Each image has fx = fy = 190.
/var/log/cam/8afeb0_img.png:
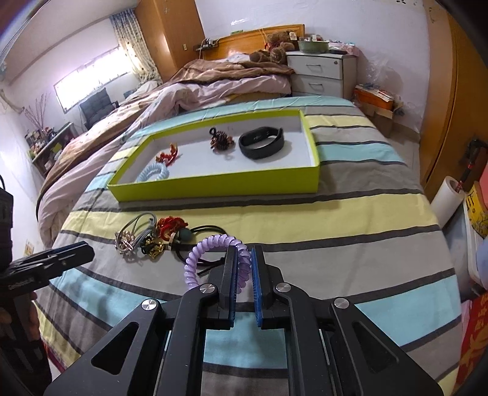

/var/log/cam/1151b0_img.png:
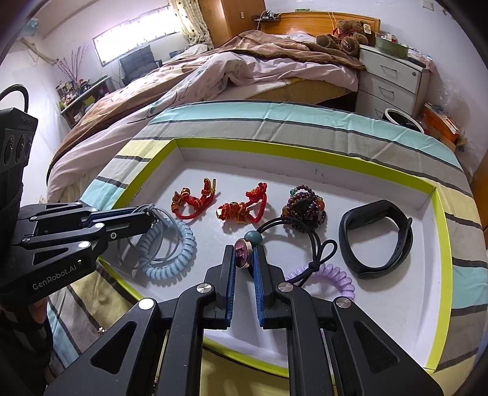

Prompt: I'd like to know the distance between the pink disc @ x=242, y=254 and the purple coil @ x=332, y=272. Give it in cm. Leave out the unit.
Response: 6.2

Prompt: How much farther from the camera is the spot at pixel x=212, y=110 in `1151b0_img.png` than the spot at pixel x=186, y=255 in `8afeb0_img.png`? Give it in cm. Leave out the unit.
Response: 12.1

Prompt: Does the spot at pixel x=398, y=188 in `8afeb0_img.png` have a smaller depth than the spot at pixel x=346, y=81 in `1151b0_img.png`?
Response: Yes.

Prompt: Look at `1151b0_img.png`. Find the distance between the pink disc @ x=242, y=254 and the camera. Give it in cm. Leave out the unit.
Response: 12.1

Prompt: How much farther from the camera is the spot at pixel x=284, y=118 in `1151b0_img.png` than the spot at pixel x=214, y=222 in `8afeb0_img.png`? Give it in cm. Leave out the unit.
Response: 5.2

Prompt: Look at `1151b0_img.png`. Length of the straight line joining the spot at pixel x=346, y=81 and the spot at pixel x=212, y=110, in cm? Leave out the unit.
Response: 90.4

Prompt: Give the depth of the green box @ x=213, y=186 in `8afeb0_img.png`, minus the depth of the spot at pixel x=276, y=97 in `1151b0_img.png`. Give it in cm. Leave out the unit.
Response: -51.9

